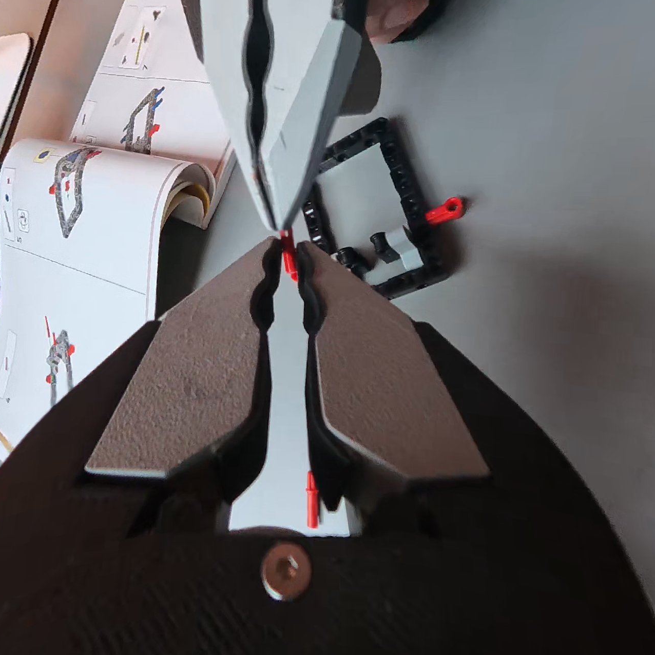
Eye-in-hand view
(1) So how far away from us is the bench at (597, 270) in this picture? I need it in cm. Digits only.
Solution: 16.3
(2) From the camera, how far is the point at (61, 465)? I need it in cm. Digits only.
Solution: 6.5
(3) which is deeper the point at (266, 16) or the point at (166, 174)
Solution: point at (166, 174)
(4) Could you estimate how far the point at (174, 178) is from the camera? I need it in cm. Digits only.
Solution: 21.1
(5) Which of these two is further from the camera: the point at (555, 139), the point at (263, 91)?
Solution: point at (555, 139)
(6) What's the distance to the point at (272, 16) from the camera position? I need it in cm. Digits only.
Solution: 11.4
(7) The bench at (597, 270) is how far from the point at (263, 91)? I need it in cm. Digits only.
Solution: 13.8
